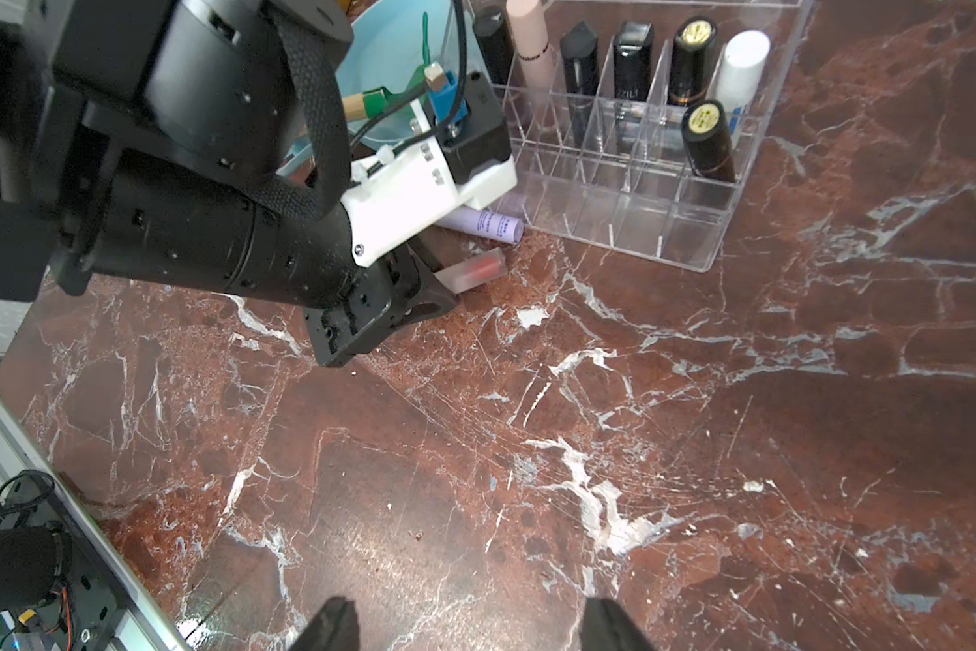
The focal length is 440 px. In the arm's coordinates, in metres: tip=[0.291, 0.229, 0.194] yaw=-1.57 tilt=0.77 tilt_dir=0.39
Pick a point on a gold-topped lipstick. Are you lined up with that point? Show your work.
Gold-topped lipstick: at (690, 58)
Spot straight below the gripper: (576, 527)
Error right in the image ≈ 0.076 m
Error up in the image ≈ 0.217 m
Image right, in the arm's axes = (cos(yaw), sin(yaw)) = (cos(-1.57), sin(-1.57)) = (0.001, -1.000)
Image up, in the arm's axes = (-sin(yaw), cos(yaw)) = (1.000, 0.001)
Move = error right × image right + error up × image up = 0.076 × (0.001, -1.000) + 0.217 × (1.000, 0.001) = (0.217, -0.076) m
New position = tip + move = (0.291, 0.229) + (0.217, -0.076) = (0.508, 0.153) m
Distance to move = √(0.217² + (-0.076)²) = 0.230 m
Lined up (within 0.02 m)? 0.230 ≥ 0.02, so no
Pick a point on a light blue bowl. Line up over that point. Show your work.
Light blue bowl: at (379, 51)
Spot straight below the gripper: (576, 527)
Error right in the image ≈ -0.152 m
Error up in the image ≈ 0.371 m
Image right, in the arm's axes = (cos(yaw), sin(yaw)) = (cos(-1.57), sin(-1.57)) = (0.001, -1.000)
Image up, in the arm's axes = (-sin(yaw), cos(yaw)) = (1.000, 0.001)
Move = error right × image right + error up × image up = -0.152 × (0.001, -1.000) + 0.371 × (1.000, 0.001) = (0.371, 0.152) m
New position = tip + move = (0.291, 0.229) + (0.371, 0.152) = (0.662, 0.381) m
Distance to move = √(0.371² + 0.152²) = 0.401 m
Lined up before the move (within 0.02 m)? 0.401 ≥ 0.02, so no
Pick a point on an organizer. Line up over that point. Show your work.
Organizer: at (703, 261)
Spot straight below the gripper: (576, 527)
Error right in the image ≈ 0.084 m
Error up in the image ≈ 0.148 m
Image right, in the arm's axes = (cos(yaw), sin(yaw)) = (cos(-1.57), sin(-1.57)) = (0.001, -1.000)
Image up, in the arm's axes = (-sin(yaw), cos(yaw)) = (1.000, 0.001)
Move = error right × image right + error up × image up = 0.084 × (0.001, -1.000) + 0.148 × (1.000, 0.001) = (0.148, -0.084) m
New position = tip + move = (0.291, 0.229) + (0.148, -0.084) = (0.439, 0.145) m
Distance to move = √(0.148² + (-0.084)²) = 0.170 m
Lined up before the move (within 0.02 m)? 0.170 ≥ 0.02, so no
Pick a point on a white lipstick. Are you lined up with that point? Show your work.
White lipstick: at (742, 64)
Spot straight below the gripper: (576, 527)
Error right in the image ≈ 0.099 m
Error up in the image ≈ 0.211 m
Image right, in the arm's axes = (cos(yaw), sin(yaw)) = (cos(-1.57), sin(-1.57)) = (0.001, -1.000)
Image up, in the arm's axes = (-sin(yaw), cos(yaw)) = (1.000, 0.001)
Move = error right × image right + error up × image up = 0.099 × (0.001, -1.000) + 0.211 × (1.000, 0.001) = (0.211, -0.099) m
New position = tip + move = (0.291, 0.229) + (0.211, -0.099) = (0.502, 0.130) m
Distance to move = √(0.211² + (-0.099)²) = 0.233 m
Lined up (within 0.02 m)? 0.233 ≥ 0.02, so no
